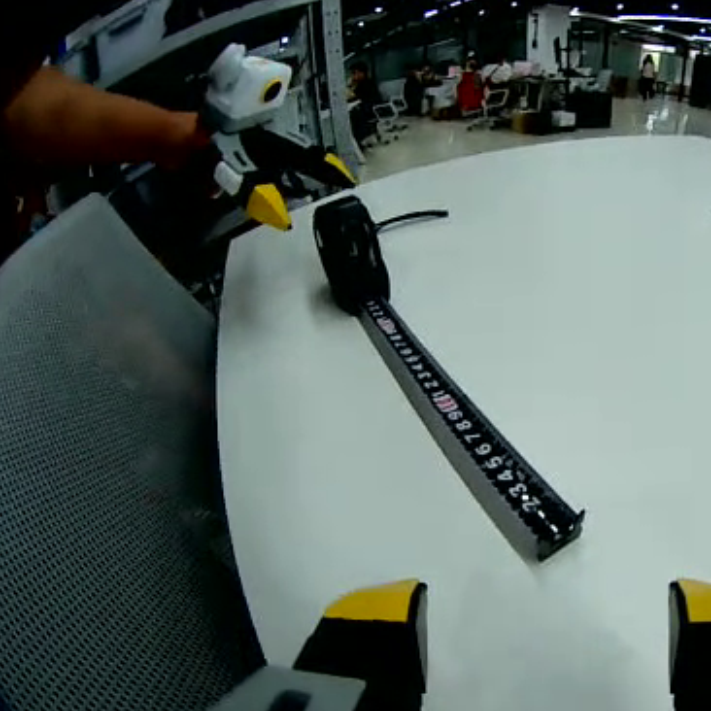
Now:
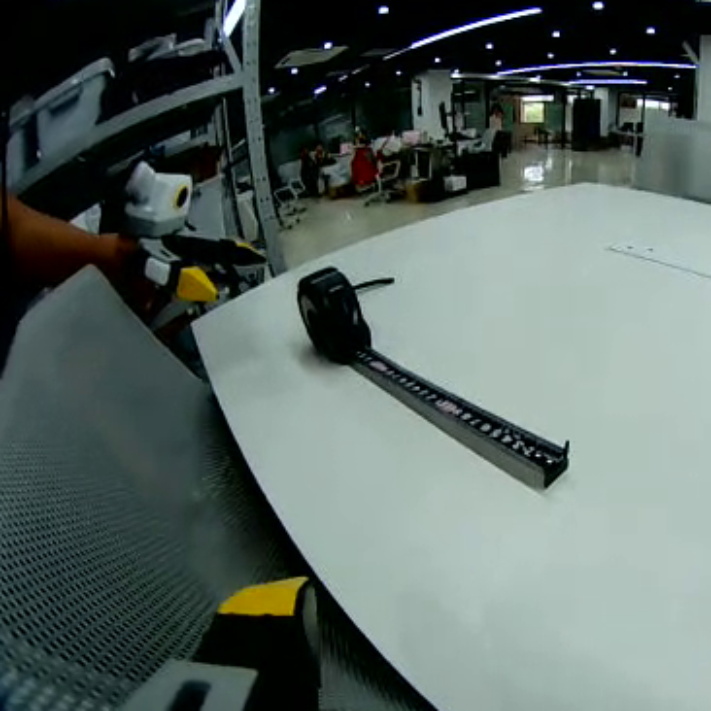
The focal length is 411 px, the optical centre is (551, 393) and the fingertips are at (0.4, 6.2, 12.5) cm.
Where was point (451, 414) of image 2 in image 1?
[446, 417]
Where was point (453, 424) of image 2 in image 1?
[446, 433]
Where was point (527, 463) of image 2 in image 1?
[522, 521]
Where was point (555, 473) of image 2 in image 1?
[557, 544]
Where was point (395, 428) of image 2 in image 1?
[380, 417]
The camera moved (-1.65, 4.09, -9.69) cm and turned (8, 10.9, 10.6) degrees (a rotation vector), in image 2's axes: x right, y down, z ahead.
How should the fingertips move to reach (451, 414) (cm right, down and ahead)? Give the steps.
In image 1: (446, 417)
Lens distortion: small
With the camera's turn undone = (446, 417) rotated by (-8, -10.9, -10.6) degrees = (367, 508)
Disparity in y = 508 − 414 = 94 px
Pixels from centre = 508 − 393 = 115 px
Depth = (focal length × move down − pixels from centre × move ahead) ÷ disparity = (411 × 4.09 − 115 × (-9.69)) ÷ 94 = (1680.99 − (-1114.35)) ÷ 94 = 2795.34 ÷ 94 = 29.7 cm
Right of the camera = (x − centre x) × depth ÷ focal length = (451 − 551) × 29.7 ÷ 411 = -7.2 cm
Down from the camera = (y − centre y) × depth ÷ focal length = (414 − 393) × 29.7 ÷ 411 = 1.5 cm
From the fingertips = (right, down, depth) − fingertips = (-7.2, 1.5, 29.7) − (0.4, 6.2, 12.5) = (-7.6, -4.7, 17.2) cm
If I closed now, would that point be between the fingertips? no
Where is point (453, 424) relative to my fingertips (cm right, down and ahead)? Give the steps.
In image 1: (446, 433)
Lens distortion: small
With the camera's turn undone = (446, 433) rotated by (-8, -10.9, -10.6) degrees = (369, 525)
Disparity in y = 525 − 424 = 101 px
Pixels from centre = 525 − 393 = 132 px
Depth = (focal length × move down − pixels from centre × move ahead) ÷ disparity = (411 × 4.09 − 132 × (-9.69)) ÷ 101 = (1680.99 − (-1279.08)) ÷ 101 = 2960.07 ÷ 101 = 29.3 cm
Right of the camera = (x − centre x) × depth ÷ focal length = (453 − 551) × 29.3 ÷ 411 = -7.0 cm
Down from the camera = (y − centre y) × depth ÷ focal length = (424 − 393) × 29.3 ÷ 411 = 2.2 cm
From the fingertips = (right, down, depth) − fingertips = (-7.0, 2.2, 29.3) − (0.4, 6.2, 12.5) = (-7.4, -4.0, 16.8) cm
If I closed now, would that point be between the fingertips? no
